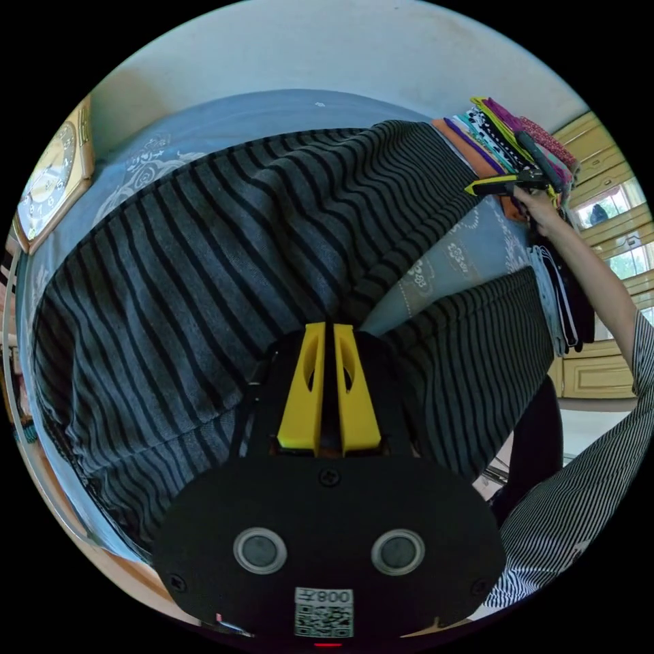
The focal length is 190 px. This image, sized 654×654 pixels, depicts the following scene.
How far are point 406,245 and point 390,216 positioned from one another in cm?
5.5

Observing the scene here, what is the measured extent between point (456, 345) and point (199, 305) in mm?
350

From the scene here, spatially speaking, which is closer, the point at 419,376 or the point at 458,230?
the point at 419,376

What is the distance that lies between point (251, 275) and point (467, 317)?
1.049 feet

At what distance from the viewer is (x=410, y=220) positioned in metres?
0.276

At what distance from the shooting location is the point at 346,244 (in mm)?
230

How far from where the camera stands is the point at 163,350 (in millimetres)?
172

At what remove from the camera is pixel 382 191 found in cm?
25.8

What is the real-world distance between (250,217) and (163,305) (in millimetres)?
149

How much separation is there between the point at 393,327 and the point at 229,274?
8.30 inches

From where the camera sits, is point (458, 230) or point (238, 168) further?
point (458, 230)

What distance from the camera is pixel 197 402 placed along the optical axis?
6.68 inches

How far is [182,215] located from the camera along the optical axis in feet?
0.601

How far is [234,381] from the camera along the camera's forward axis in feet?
0.595

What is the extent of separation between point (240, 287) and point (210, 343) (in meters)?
0.070

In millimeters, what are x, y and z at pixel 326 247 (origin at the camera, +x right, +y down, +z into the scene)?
(-3, -103, 222)

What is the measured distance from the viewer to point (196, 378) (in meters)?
0.175

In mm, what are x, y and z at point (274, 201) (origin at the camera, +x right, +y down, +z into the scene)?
(-69, -166, 205)

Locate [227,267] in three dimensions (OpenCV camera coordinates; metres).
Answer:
(-0.116, -0.073, 0.193)

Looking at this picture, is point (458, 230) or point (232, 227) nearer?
point (232, 227)

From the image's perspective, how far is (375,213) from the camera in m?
0.255
